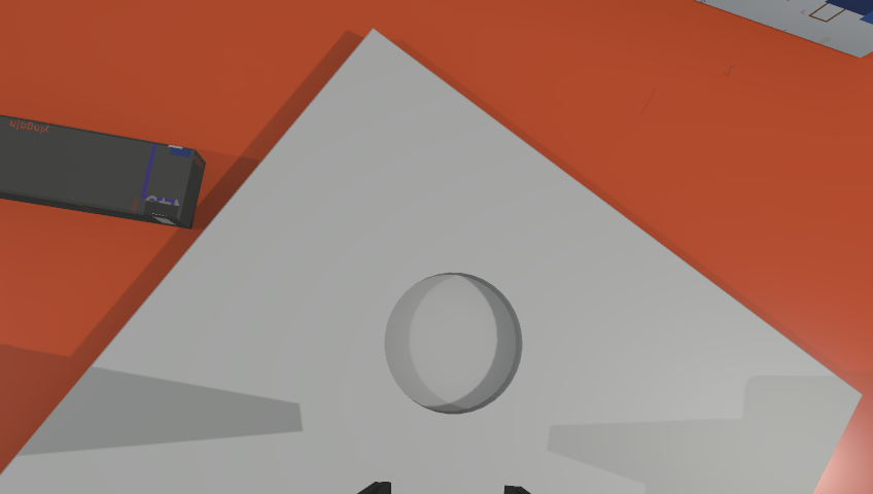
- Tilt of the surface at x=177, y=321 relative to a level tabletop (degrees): 0°
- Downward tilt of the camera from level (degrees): 78°
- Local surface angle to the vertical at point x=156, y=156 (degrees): 90°
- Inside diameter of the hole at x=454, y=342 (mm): 45 millimeters
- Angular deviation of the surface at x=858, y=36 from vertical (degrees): 0°
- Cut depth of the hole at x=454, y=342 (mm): 8 millimeters
